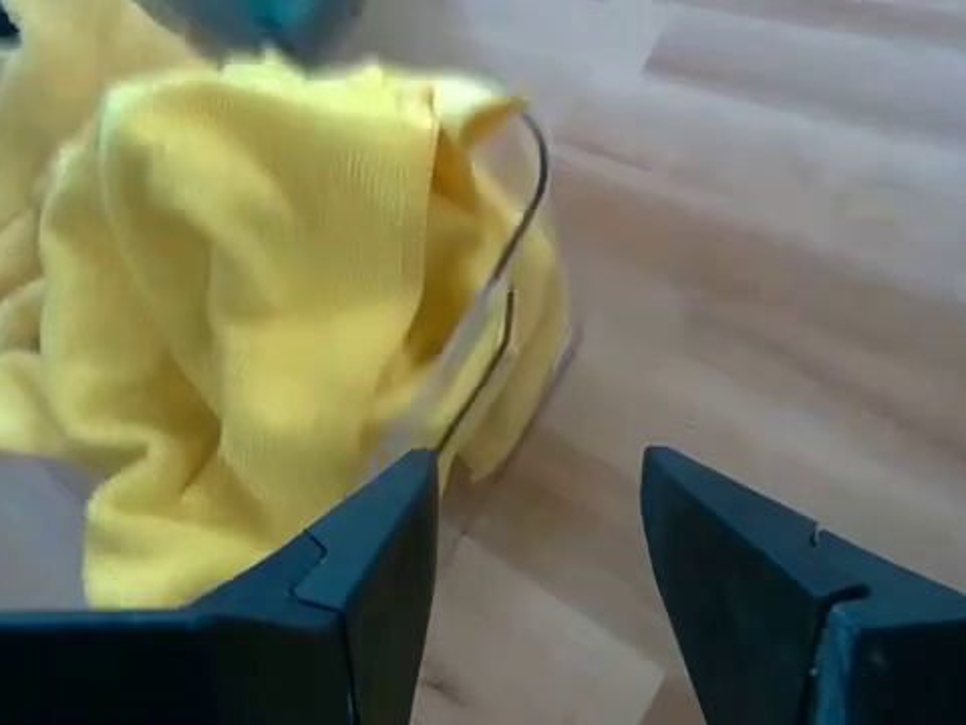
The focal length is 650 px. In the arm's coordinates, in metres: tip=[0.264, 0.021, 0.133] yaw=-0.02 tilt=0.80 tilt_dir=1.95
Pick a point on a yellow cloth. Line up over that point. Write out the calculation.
Yellow cloth: at (174, 303)
Where the gripper would land: (668, 549)
Gap right in the image ~ -0.119 m
Gap up in the image ~ 0.064 m
Image right, in the arm's axes = (cos(yaw), sin(yaw)) = (cos(-0.02), sin(-0.02)) = (1.000, -0.020)
Image up, in the arm's axes = (-sin(yaw), cos(yaw)) = (0.020, 1.000)
Move = gap right * image right + gap up * image up = -0.119 * (1.000, -0.020) + 0.064 * (0.020, 1.000) = (-0.118, 0.066) m
Target = tip + move = (0.264, 0.021) + (-0.118, 0.066) = (0.146, 0.087) m
Length of the move = sqrt((-0.118)**2 + 0.066**2) = 0.135 m
Lined up before the move (within 0.02 m)? 0.135 >= 0.02, so no
